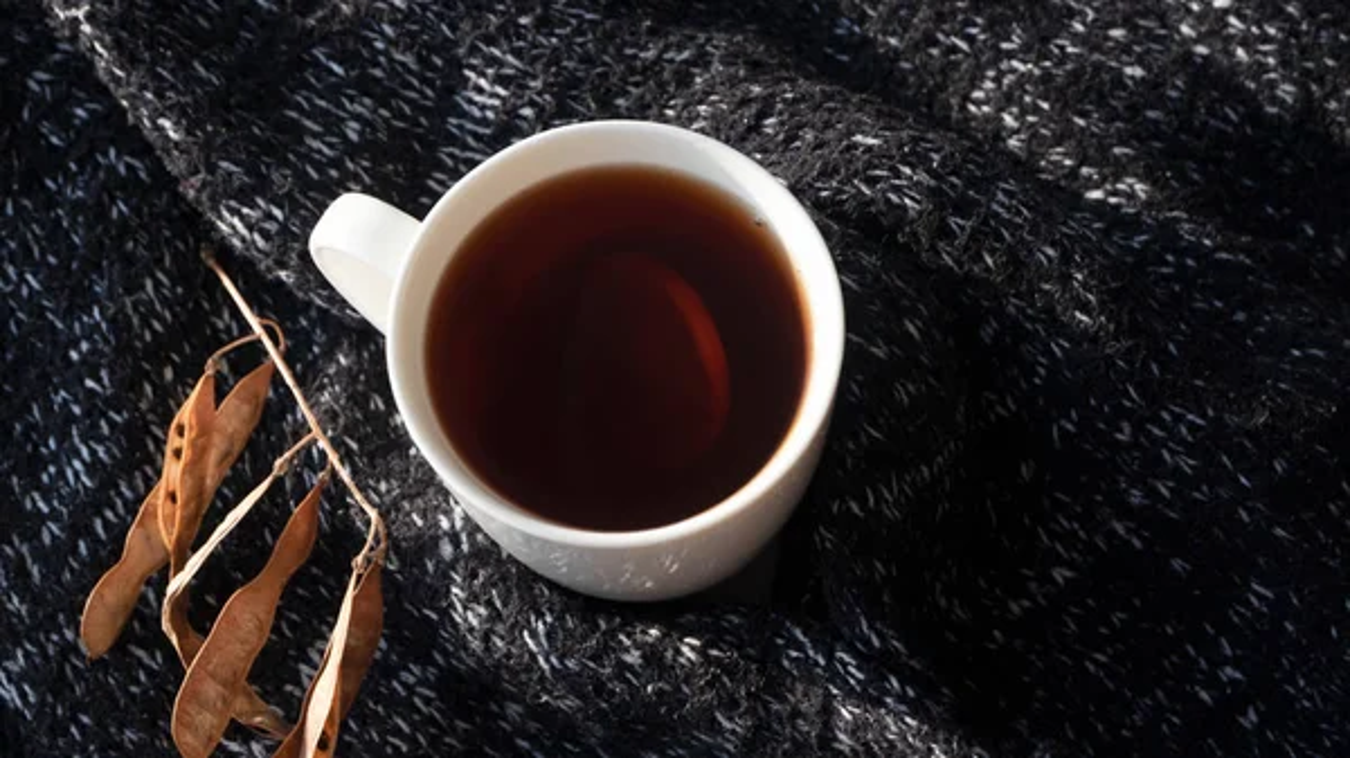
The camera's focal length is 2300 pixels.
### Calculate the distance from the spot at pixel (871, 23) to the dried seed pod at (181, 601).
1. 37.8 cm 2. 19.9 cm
2.

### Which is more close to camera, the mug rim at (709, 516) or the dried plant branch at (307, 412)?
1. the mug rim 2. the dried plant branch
1.

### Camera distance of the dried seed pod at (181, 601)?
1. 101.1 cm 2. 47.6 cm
2.

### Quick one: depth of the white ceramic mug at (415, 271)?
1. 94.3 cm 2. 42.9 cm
2.

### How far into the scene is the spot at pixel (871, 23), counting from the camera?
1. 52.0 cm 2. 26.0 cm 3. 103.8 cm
1.

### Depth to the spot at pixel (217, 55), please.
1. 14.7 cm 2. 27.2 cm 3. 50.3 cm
3.

